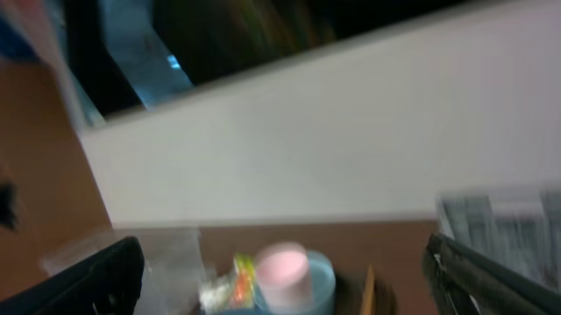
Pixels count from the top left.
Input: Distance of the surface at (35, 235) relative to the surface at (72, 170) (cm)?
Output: 22.9 centimeters
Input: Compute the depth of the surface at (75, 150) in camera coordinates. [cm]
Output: 99.3 centimeters
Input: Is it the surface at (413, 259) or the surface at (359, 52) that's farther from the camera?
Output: the surface at (359, 52)
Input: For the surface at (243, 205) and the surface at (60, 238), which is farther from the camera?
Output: the surface at (60, 238)
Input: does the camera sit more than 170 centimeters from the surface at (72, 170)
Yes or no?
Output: no
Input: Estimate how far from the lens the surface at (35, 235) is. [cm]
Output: 86.0 centimeters
